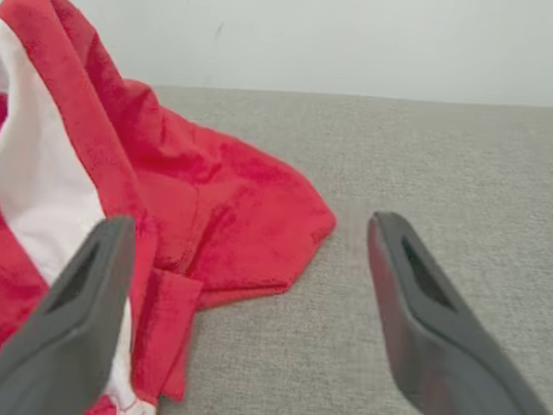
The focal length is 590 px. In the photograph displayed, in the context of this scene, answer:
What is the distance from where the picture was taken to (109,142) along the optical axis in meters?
0.227

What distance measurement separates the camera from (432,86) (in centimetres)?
65.9

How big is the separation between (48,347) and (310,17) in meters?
0.602

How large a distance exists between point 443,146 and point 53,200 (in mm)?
282

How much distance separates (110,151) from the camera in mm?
228

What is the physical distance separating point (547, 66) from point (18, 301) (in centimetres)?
59.6

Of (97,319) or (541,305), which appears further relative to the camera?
(541,305)

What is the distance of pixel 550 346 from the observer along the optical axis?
269mm

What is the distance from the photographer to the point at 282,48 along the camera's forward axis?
0.657 meters

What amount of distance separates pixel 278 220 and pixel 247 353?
0.253 ft

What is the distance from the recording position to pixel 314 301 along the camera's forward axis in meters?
0.285

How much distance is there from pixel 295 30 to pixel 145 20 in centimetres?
16.8

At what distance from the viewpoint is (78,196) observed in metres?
0.232

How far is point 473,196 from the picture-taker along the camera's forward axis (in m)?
0.362

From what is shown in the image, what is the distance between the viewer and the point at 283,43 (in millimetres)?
654

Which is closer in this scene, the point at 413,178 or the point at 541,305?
the point at 541,305

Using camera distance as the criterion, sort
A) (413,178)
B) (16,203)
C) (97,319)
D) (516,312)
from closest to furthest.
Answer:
1. (97,319)
2. (16,203)
3. (516,312)
4. (413,178)

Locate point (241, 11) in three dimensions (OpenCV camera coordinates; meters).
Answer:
(-0.038, -0.213, 0.641)

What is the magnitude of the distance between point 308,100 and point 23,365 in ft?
1.443

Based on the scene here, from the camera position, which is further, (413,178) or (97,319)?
(413,178)

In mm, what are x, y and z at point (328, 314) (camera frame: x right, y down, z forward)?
(24, 51, 279)

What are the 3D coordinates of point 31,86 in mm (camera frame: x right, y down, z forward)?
(-90, -45, 216)

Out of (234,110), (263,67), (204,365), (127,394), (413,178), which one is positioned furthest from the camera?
(263,67)
